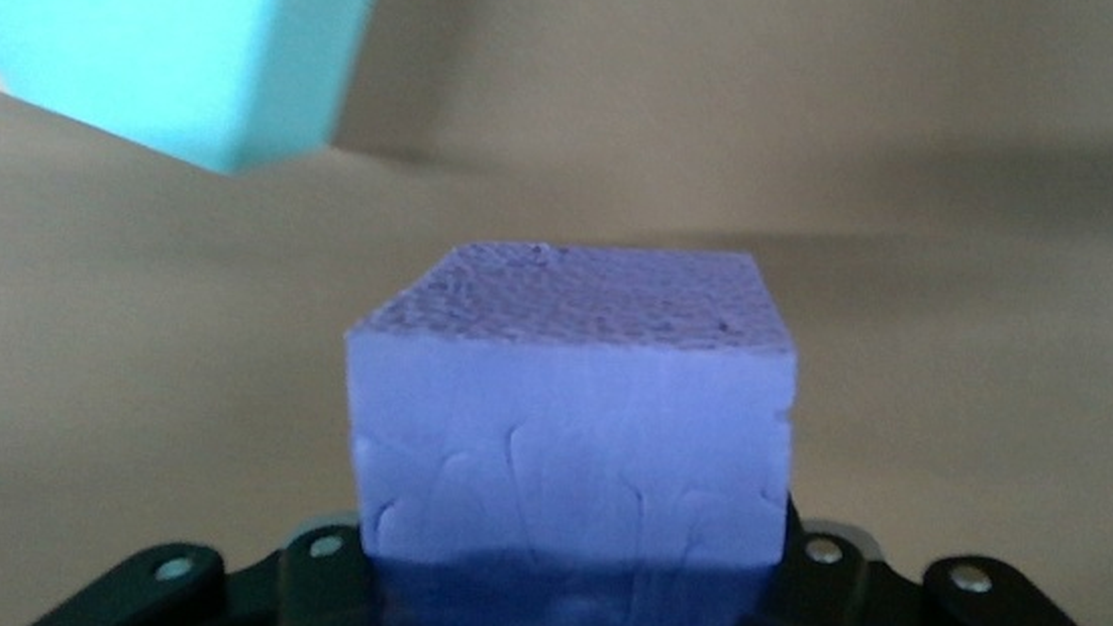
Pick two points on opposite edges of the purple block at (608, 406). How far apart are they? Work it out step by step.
Physical span ≈ 5.8 cm
Opposite edges: (351, 403), (787, 409)
Apparent span = √((787 − 351)² + (409 − 403)²) = 436 px
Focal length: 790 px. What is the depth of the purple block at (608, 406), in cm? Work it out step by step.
Depth = focal length × physical span / apparent span = 790 × 5.8 / 436 = 10.5 cm
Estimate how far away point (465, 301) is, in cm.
12.1
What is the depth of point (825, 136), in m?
0.222
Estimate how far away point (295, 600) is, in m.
0.097
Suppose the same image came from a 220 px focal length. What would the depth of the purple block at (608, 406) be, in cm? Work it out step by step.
Depth = focal length × physical span / apparent span = 220 × 5.8 / 436 = 2.9 cm
